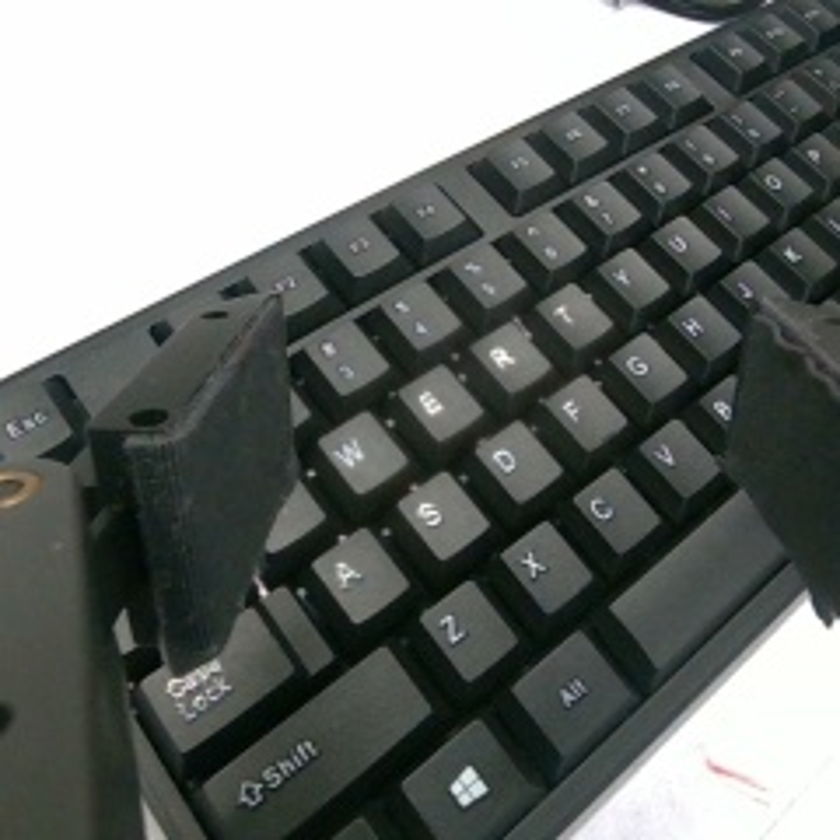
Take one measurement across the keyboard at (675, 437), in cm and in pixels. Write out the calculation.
Actual span ~ 13.3 cm
Opposite edges: (519, 124), (770, 625)
Apparent span = sqrt((770 - 519)**2 + (625 - 124)**2) = 560 px
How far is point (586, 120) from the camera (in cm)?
20.4
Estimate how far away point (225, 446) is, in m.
0.087
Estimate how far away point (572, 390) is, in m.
0.159
